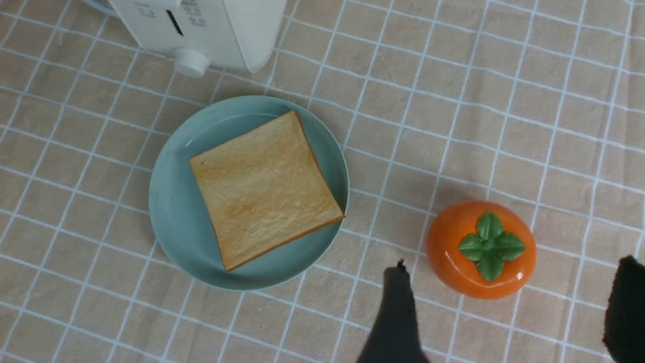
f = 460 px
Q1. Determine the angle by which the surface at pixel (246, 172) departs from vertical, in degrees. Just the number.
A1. 86

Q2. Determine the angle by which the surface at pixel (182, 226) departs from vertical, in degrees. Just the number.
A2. 76

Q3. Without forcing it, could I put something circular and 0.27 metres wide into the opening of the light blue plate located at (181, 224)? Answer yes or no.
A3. No.

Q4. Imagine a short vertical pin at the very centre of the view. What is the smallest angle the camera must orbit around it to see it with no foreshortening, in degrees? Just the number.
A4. 76

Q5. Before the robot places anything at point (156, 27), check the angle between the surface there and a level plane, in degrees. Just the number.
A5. 89

